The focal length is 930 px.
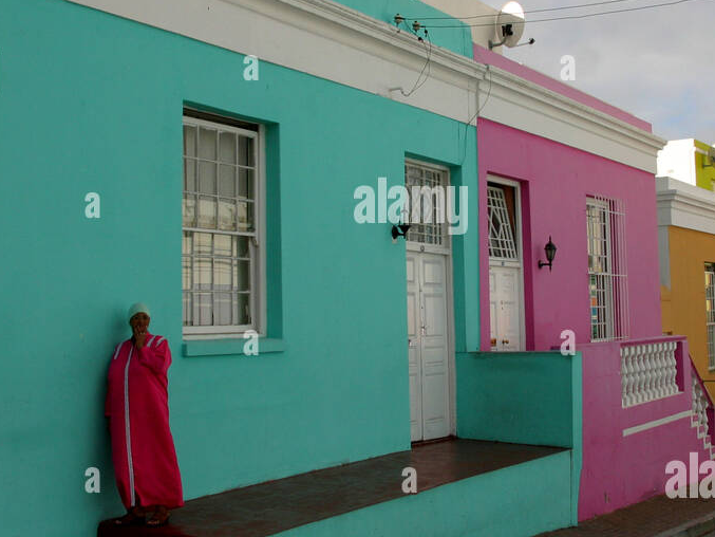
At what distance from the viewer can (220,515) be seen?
21.7 ft

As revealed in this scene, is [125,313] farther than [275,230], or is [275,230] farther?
[275,230]

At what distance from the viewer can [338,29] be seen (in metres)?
8.92

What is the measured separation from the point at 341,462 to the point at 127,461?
2.81m

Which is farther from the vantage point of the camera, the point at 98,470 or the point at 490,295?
the point at 490,295

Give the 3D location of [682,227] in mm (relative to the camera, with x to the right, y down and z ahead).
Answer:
(5924, -741, 16582)

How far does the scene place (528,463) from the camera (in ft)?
29.9

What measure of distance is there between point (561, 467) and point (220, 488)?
397 centimetres

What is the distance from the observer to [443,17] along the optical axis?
10648mm

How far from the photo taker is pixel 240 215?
8003mm

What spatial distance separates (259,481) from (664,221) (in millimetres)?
10726

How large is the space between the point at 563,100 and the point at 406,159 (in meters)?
3.50

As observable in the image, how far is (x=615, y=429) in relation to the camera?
10799mm

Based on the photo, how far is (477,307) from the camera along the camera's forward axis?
10717mm

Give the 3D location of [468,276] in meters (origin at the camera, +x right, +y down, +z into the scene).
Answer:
(1.27, 0.09, 10.55)

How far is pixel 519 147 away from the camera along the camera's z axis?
11.7m

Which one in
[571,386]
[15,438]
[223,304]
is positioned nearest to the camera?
[15,438]

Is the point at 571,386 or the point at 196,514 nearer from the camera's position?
the point at 196,514

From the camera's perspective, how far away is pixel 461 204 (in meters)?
10.7

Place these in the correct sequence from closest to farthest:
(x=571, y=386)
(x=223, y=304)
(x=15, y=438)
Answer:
(x=15, y=438), (x=223, y=304), (x=571, y=386)

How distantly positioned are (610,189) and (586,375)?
458 cm

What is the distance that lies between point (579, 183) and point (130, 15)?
7.84 metres

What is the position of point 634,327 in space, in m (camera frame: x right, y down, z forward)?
(4.25, 0.90, 14.04)
